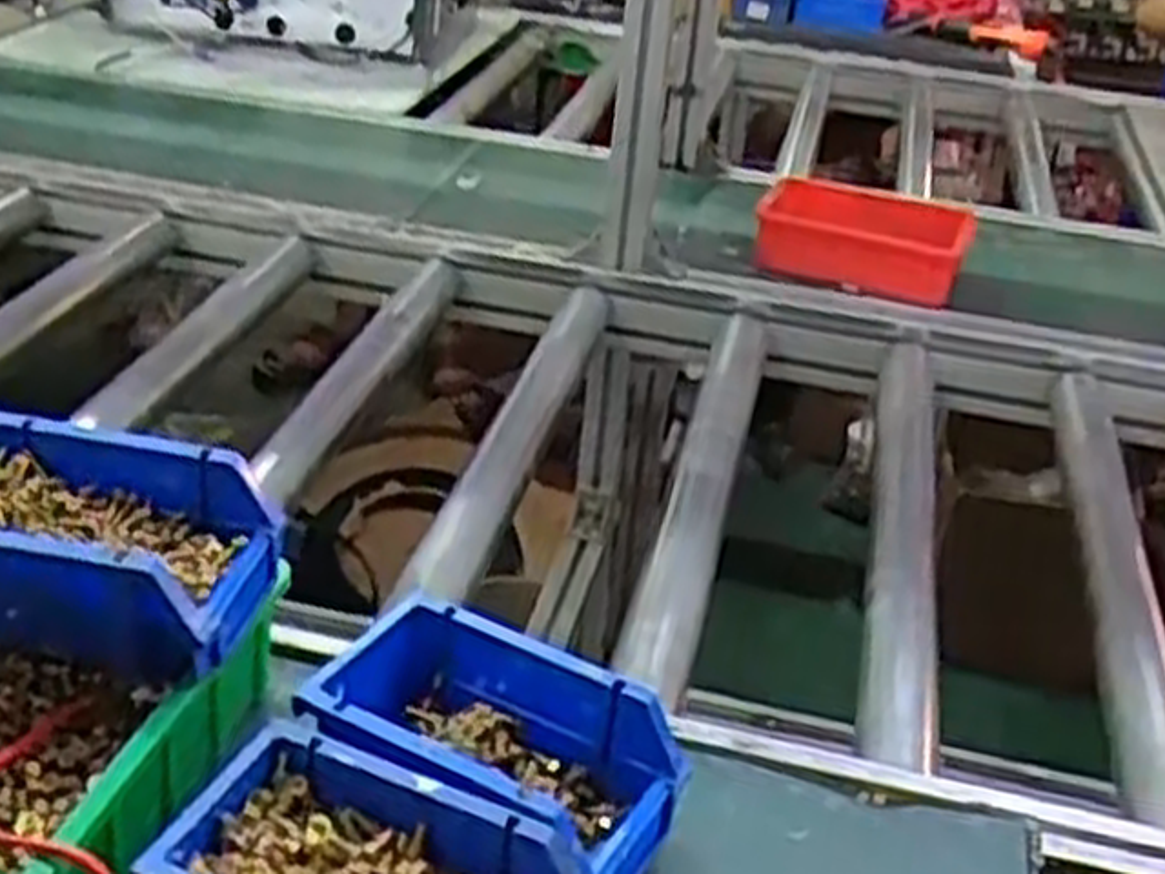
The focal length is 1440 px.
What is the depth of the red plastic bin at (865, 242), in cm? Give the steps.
Opposite edges: (756, 217), (963, 259)
Real span: about 20.1 cm
Span in pixels = sqrt((963 - 756)^2 + (259 - 217)^2) = 211 px
Depth = focal length * real span / span in pixels = 1440 * 20.1 / 211 = 137.2 cm
